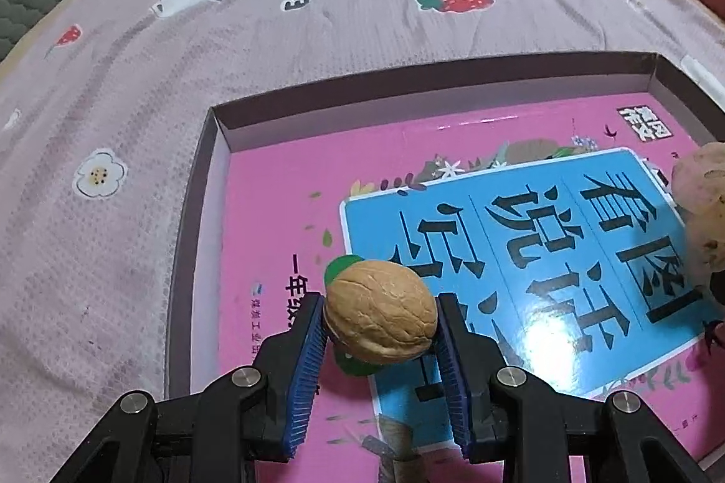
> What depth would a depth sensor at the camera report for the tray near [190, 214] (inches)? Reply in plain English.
Its depth is about 5.9 in.
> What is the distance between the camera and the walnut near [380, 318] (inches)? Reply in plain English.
3.9 in or so.
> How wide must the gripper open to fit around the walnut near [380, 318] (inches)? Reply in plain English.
Best guess: 1.3 in.
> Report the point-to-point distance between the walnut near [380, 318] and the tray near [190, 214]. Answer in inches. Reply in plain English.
Close to 3.9 in.
